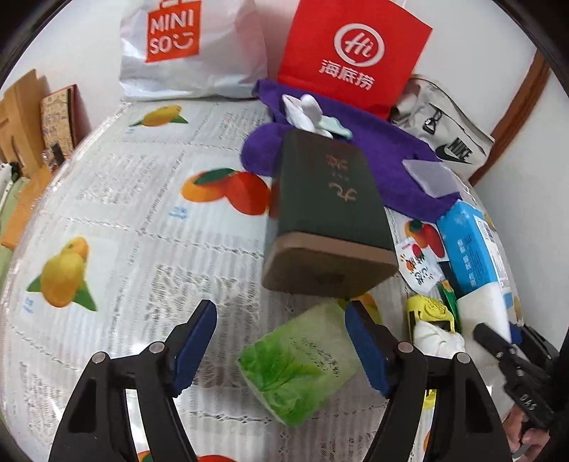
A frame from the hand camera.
From this vantage point, how far off is point (354, 275) in centimeters?

13.1cm

what is distance of point (249, 425) to the camera
Use centimeters.

10.3cm

Depth-wise, point (405, 157) or point (291, 384): which comes first?

point (291, 384)

Say the depth of point (434, 127). Use centimeters.

32.6cm

Which one is farther, camera-wise: point (366, 122) or point (126, 287)?

point (366, 122)

How much is the distance from point (249, 425) to point (354, 275) in centimeters?

12.0cm

